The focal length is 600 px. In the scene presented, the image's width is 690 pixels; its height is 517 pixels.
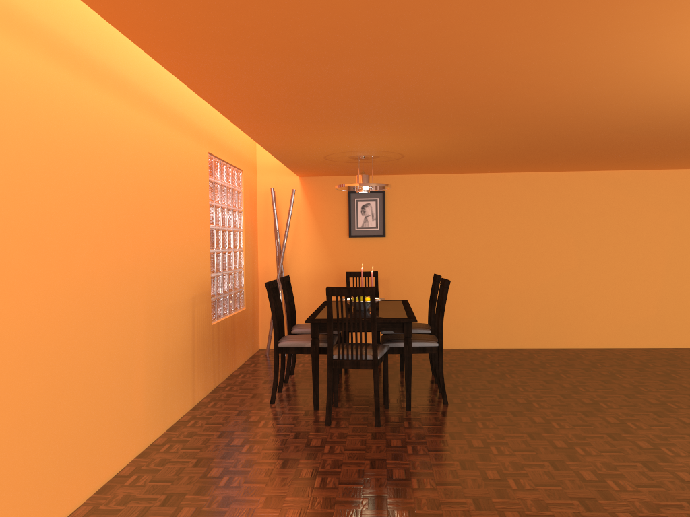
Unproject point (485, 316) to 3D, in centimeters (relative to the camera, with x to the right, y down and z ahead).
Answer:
(137, 57, 584)

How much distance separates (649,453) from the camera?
2918 millimetres

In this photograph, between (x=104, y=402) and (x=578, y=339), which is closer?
(x=104, y=402)

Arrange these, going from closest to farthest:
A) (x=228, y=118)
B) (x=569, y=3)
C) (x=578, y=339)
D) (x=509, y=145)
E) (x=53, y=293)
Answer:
(x=569, y=3) < (x=53, y=293) < (x=228, y=118) < (x=509, y=145) < (x=578, y=339)

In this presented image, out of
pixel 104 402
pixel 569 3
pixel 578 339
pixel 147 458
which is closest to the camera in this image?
pixel 569 3

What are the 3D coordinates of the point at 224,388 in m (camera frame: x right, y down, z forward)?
(-0.88, 0.95, 4.37)

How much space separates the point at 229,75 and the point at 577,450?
241cm

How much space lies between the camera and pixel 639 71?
7.78ft

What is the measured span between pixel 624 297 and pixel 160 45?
5.13 m

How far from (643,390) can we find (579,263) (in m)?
1.85

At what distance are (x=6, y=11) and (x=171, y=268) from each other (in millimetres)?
1762

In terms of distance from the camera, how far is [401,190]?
19.2ft

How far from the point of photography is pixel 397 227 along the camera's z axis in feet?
19.3

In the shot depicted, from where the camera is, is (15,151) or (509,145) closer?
(15,151)

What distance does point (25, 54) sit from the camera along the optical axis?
81.9 inches

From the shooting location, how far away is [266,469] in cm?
277

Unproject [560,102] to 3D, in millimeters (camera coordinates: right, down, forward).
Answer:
(1046, -755, 2893)

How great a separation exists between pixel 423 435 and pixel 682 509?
4.18 feet

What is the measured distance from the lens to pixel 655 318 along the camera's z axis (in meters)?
5.75

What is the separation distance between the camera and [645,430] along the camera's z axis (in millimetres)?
3269

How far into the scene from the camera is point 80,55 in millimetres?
2459

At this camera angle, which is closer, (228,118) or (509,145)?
(228,118)

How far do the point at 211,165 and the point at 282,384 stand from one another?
5.52 ft
